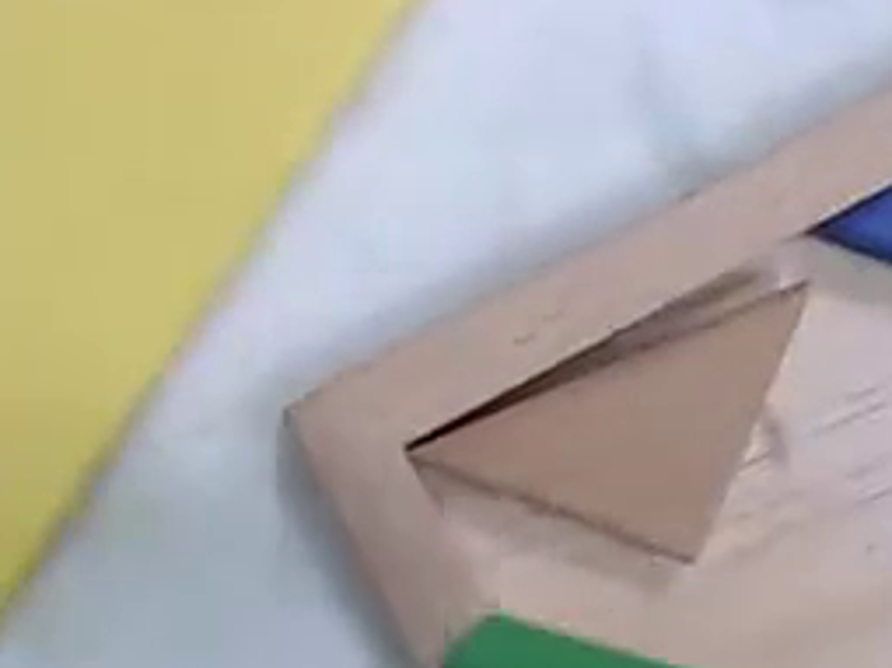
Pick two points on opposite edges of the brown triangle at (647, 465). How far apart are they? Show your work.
Physical size: about 2.6 cm
Edge pixels: (605, 362), (687, 559)
Size in the image = sqrt((687 - 605)^2 + (559 - 362)^2) = 213 px
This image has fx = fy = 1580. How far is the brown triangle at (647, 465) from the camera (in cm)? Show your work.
Depth = focal length * physical size / size in the image = 1580 * 2.6 / 213 = 19.3 cm
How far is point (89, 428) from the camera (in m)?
0.17
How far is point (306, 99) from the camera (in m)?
0.17
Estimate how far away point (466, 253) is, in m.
0.18
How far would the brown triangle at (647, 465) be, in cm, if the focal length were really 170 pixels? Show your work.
Depth = focal length * physical size / size in the image = 170 * 2.6 / 213 = 2.1 cm
